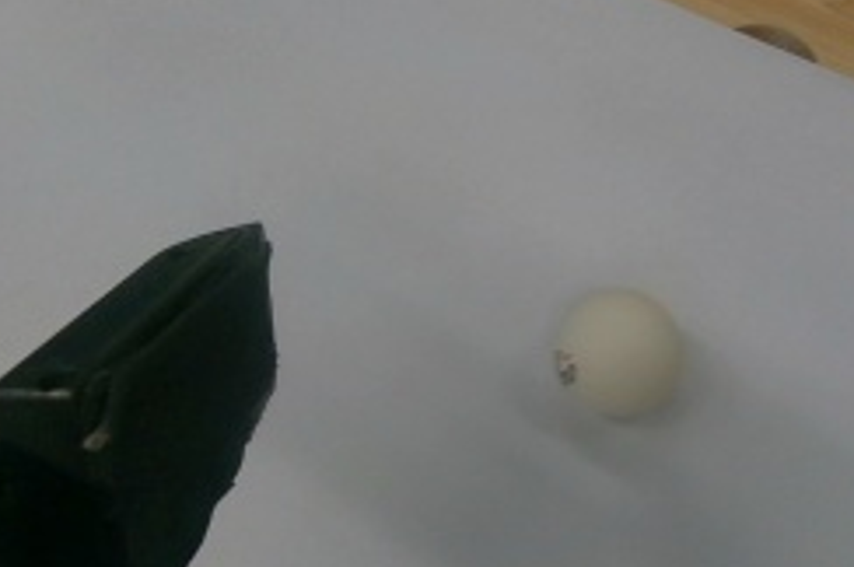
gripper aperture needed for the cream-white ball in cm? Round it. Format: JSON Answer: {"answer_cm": 4}
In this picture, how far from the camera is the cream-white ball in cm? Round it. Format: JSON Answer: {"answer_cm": 23}
